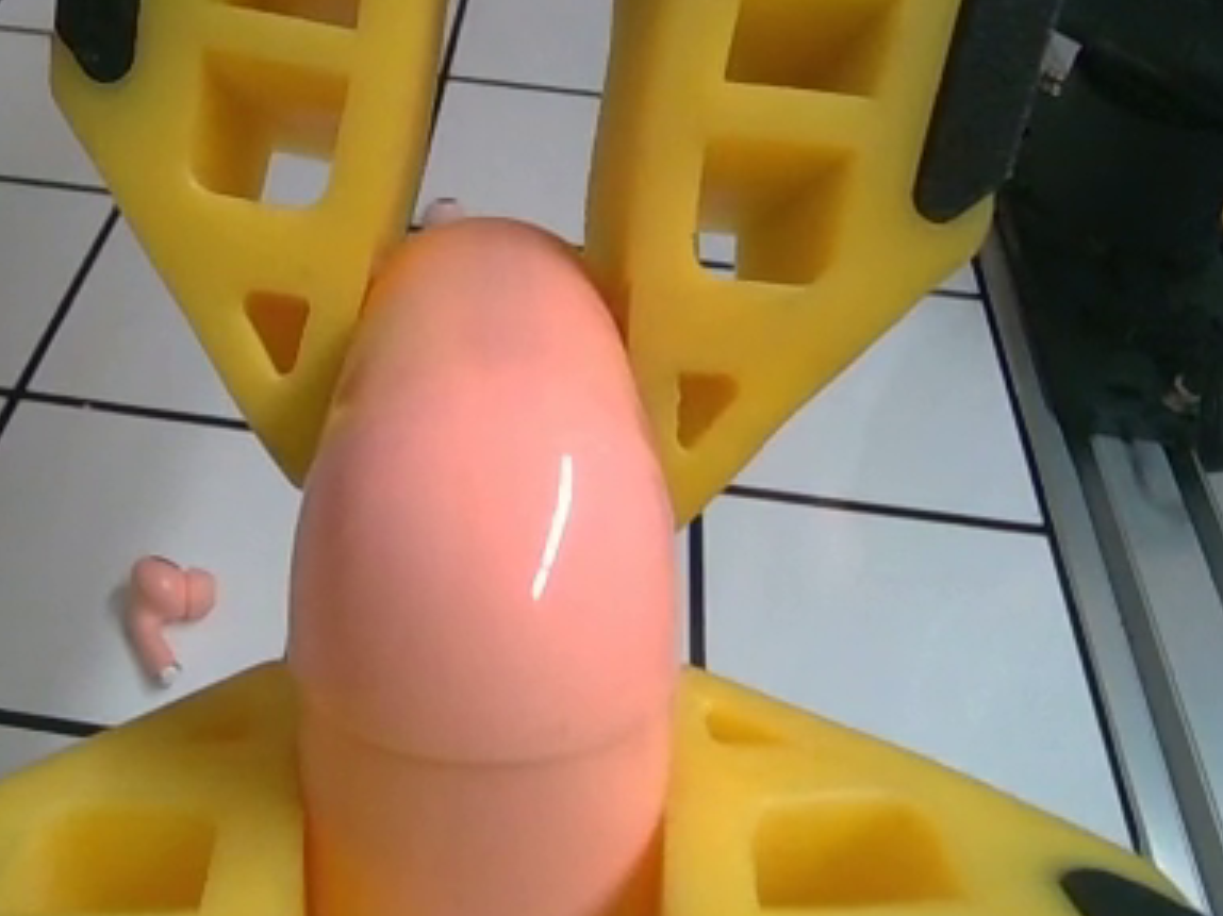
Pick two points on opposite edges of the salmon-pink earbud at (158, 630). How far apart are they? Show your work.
True size ≈ 2.4 cm
Edge pixels: (146, 667), (179, 570)
Apparent size = √((179 - 146)² + (667 - 570)²) = 102 px
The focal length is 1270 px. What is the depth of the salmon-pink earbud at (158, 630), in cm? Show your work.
Depth = focal length × true size / apparent size = 1270 × 2.4 / 102 = 29.9 cm
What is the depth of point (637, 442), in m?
0.072
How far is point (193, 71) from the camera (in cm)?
8.9
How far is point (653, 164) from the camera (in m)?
0.089
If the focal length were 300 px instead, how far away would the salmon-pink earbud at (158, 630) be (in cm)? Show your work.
Depth = focal length × true size / apparent size = 300 × 2.4 / 102 = 7.1 cm
